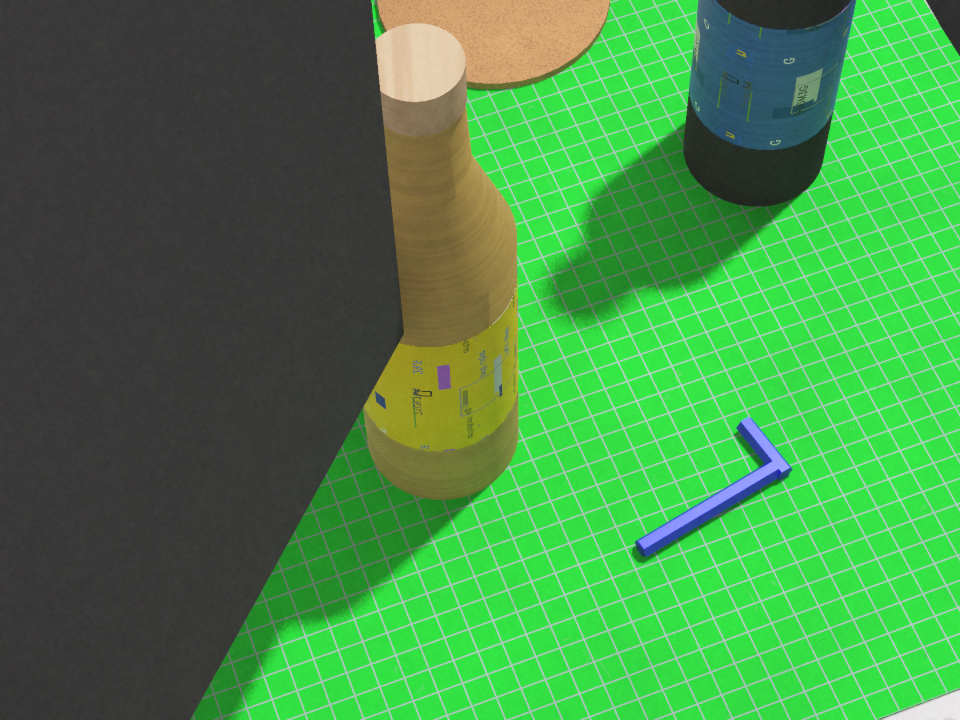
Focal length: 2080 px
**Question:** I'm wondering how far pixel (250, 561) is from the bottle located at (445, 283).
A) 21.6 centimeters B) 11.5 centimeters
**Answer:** B)

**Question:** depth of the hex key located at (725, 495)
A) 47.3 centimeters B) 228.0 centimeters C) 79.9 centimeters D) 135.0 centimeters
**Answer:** C)

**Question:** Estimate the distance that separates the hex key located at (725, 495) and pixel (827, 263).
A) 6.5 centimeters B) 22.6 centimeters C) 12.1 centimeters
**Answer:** C)

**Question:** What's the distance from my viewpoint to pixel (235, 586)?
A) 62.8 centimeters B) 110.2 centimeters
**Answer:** A)

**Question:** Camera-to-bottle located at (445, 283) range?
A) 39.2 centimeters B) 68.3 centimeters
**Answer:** B)

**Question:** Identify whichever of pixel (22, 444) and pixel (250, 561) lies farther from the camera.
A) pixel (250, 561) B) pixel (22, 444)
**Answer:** A)

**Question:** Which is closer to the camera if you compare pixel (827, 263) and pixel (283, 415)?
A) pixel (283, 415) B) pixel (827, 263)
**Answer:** A)

